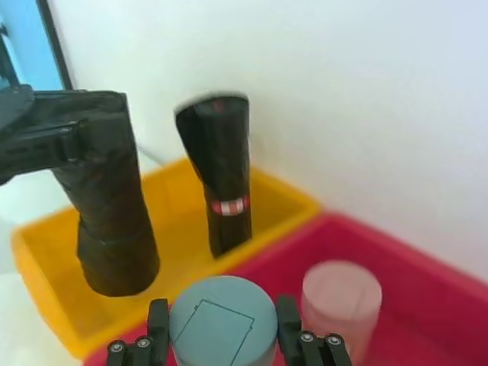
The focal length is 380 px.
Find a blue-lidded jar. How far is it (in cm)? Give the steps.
Position in the image: (222, 328)
Edges: (170, 332), (277, 332)
Size in the image = 277 - 170 = 107 px
True size: about 4.3 cm
Depth = focal length * true size / size in the image = 380 * 4.3 / 107 = 15.3 cm
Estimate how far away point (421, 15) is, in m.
0.222
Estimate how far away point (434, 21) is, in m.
0.218
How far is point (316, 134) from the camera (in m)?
0.327
